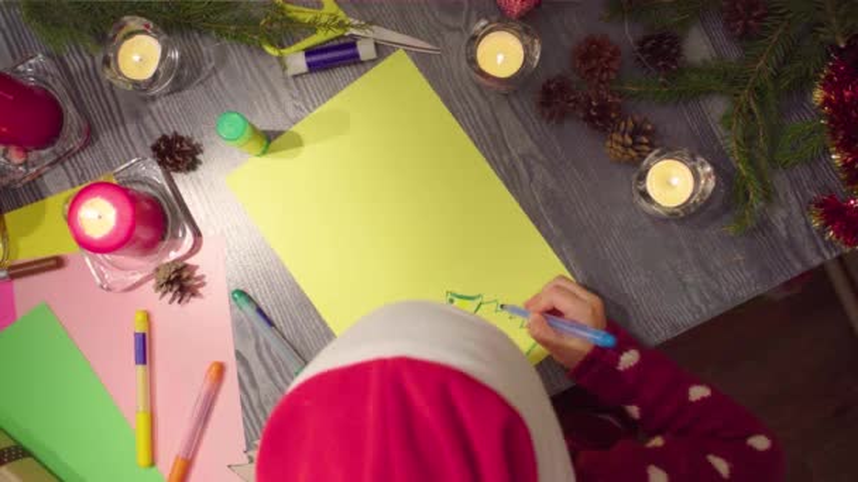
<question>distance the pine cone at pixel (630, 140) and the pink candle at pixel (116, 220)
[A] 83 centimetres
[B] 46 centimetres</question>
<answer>B</answer>
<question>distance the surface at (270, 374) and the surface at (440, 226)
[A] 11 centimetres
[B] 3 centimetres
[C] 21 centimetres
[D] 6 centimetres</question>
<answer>C</answer>
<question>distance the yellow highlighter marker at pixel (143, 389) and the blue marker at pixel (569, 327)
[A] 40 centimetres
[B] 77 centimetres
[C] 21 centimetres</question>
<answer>A</answer>
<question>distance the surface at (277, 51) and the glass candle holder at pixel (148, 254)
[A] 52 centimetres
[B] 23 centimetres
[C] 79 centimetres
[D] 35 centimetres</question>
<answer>B</answer>
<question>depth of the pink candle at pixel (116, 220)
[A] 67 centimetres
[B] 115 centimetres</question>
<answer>A</answer>
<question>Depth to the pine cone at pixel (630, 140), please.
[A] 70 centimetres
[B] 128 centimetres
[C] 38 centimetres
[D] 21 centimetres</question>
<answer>A</answer>
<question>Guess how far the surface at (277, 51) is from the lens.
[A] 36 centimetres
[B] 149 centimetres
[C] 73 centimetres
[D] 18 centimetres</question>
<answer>C</answer>
